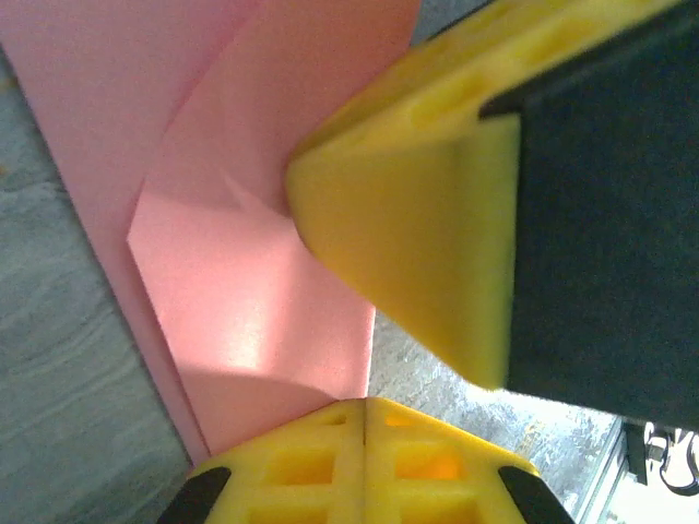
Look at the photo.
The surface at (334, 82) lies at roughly 7.5 centimeters from the camera.
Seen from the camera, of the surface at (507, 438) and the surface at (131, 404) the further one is the surface at (507, 438).
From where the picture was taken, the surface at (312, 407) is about 8.5 centimeters away.
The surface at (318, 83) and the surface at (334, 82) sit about 0.4 centimeters from each other.
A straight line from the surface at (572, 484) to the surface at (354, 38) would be 22.5 centimeters long.
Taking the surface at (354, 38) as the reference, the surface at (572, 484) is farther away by 13.1 centimeters.
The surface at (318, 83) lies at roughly 7.3 centimeters from the camera.
